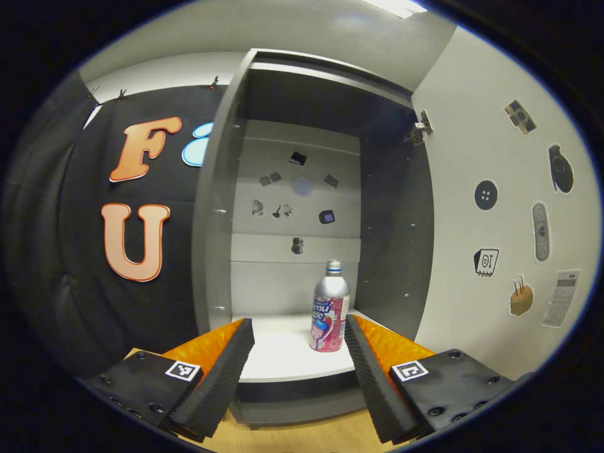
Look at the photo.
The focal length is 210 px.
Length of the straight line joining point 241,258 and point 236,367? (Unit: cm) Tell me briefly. Close to 39.2 cm.
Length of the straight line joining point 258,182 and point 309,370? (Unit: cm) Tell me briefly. Close to 48.3 cm.
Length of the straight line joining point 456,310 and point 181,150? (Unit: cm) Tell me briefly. Close to 88.7 cm.
